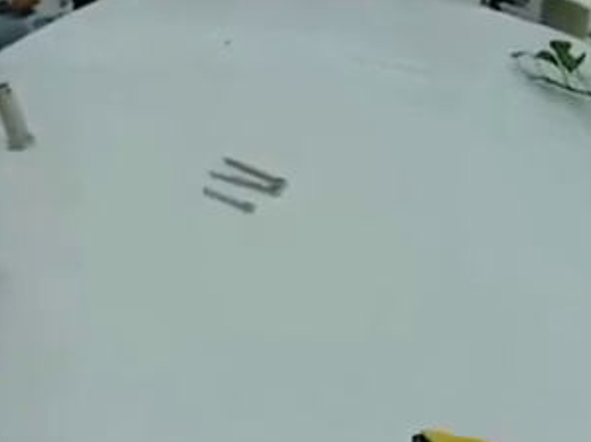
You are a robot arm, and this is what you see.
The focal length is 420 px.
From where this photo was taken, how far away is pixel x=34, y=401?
Close to 15.3 cm.
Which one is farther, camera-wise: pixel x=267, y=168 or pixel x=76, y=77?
I'd go with pixel x=76, y=77.
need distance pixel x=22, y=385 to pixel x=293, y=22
roughly 60.0 cm
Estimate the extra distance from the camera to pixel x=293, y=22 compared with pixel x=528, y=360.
By about 40.9 cm.
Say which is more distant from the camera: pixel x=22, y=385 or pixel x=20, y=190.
Probably pixel x=20, y=190.
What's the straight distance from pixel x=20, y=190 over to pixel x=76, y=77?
~23.8 cm
